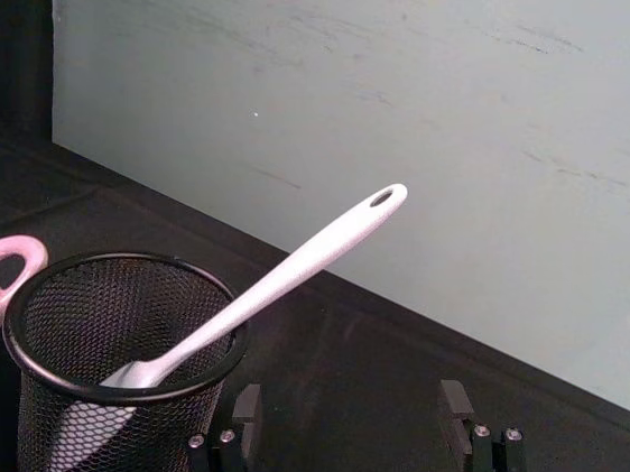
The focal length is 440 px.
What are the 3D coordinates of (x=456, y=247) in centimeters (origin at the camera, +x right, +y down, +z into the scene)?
(22.9, 1.8, 70.9)

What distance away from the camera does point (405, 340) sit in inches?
15.00

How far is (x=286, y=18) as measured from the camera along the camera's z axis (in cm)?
66.6

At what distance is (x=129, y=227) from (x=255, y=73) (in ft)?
1.331

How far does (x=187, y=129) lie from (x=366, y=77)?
0.333 meters

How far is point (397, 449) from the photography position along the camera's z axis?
0.284 m

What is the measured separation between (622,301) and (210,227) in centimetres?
61.5

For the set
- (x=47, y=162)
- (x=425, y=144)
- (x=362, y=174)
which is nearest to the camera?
(x=47, y=162)

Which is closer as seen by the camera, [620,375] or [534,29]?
[534,29]

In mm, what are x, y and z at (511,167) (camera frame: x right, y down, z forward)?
(287, -100, 638)

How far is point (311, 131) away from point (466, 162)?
24.8cm

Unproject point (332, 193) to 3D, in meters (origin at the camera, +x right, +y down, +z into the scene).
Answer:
(0.029, -0.072, 0.744)

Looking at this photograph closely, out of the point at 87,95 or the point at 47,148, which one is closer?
the point at 47,148

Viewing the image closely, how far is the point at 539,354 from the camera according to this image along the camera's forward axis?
2.394 feet

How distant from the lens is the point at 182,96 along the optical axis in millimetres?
769

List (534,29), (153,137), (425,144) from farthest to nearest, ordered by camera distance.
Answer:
1. (153,137)
2. (425,144)
3. (534,29)

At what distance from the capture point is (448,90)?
0.629 meters

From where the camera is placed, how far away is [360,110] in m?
0.679

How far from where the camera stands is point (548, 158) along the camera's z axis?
0.618 meters

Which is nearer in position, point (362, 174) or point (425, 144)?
point (425, 144)

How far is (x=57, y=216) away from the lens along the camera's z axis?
15.25 inches

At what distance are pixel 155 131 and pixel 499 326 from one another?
2.293ft

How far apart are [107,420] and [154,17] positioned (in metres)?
0.750
